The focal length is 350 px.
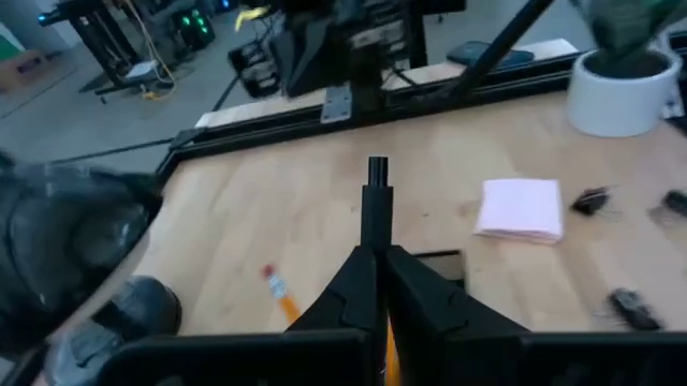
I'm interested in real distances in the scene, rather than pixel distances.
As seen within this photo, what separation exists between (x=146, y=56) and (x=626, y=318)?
15.345ft

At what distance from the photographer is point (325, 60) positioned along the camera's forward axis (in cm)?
31.8

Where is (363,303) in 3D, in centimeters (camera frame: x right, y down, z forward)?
(0.3, 2.1, 6.8)

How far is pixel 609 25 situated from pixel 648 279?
0.261 metres

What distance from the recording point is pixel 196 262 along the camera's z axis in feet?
1.440

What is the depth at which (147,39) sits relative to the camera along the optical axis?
3724 mm

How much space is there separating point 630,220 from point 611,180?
0.058 metres

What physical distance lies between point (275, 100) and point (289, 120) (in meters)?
0.114

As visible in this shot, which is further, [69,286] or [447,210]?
[447,210]

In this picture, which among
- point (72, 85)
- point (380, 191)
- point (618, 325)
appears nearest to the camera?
point (380, 191)

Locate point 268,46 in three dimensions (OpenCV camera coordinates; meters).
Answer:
(-0.074, -0.144, 0.333)

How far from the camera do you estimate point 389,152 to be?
505 mm

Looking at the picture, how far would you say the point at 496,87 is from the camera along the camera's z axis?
0.529 meters

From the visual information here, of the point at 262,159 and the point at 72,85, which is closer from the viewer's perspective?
the point at 262,159

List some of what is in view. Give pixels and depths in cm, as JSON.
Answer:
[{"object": "dark pen", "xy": [377, 209], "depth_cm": 10.7}]

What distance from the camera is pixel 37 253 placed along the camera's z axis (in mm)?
197

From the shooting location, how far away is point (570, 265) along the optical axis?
315 mm

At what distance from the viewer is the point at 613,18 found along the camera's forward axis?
1.163 ft
